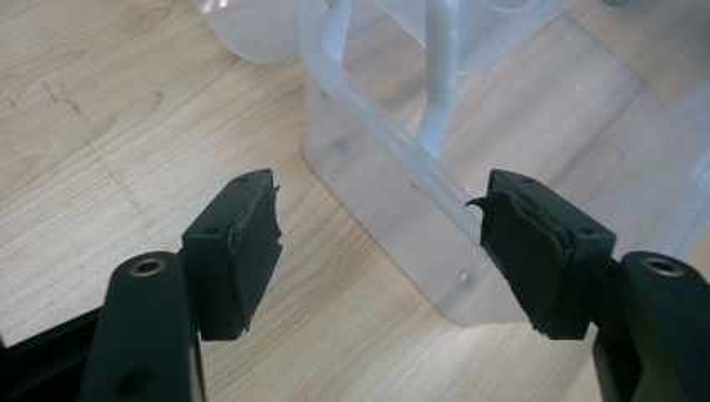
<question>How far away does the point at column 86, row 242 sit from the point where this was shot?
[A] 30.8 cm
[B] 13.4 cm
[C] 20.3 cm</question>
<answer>C</answer>
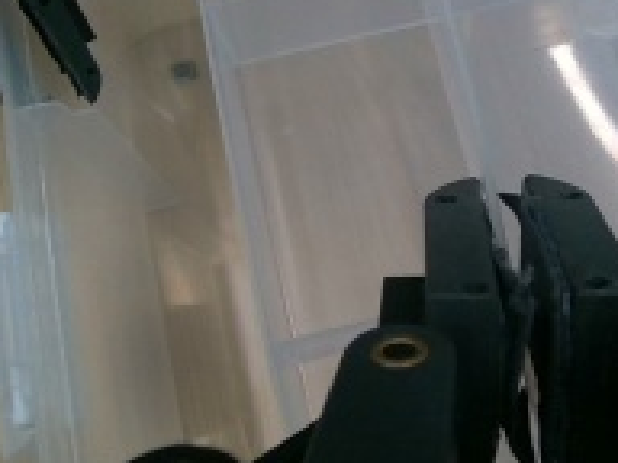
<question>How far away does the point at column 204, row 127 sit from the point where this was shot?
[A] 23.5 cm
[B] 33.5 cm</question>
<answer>B</answer>
